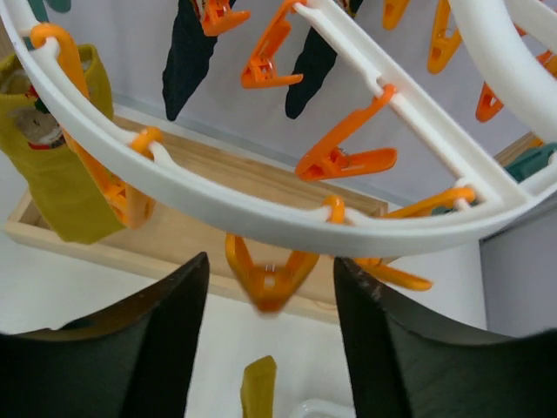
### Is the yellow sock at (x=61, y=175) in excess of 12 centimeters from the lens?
Yep

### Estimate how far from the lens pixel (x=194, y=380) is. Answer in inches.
18.6 inches

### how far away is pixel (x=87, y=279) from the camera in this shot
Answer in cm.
49.2 centimeters

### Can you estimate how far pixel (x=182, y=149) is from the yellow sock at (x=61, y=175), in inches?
13.6 inches

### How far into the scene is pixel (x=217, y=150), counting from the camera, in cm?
59.7 centimeters

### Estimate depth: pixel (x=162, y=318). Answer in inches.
3.3 inches

